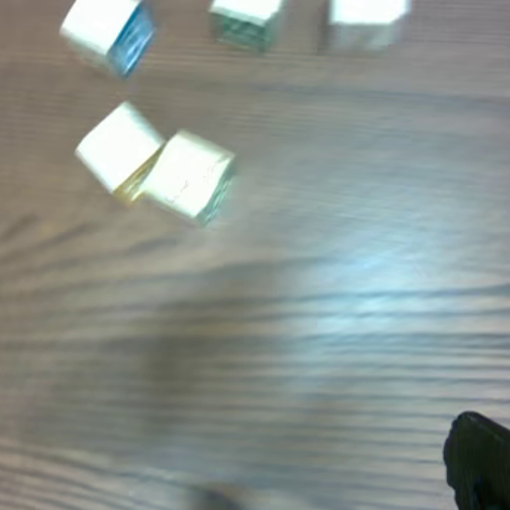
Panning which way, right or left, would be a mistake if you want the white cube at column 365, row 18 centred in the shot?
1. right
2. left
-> 2
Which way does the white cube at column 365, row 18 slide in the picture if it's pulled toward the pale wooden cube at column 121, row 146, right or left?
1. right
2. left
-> 2
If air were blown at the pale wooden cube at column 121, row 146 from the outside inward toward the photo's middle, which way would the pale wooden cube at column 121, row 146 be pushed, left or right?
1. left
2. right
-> 2
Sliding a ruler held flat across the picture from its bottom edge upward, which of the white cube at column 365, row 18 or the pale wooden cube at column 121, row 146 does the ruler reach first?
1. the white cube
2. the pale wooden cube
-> 2
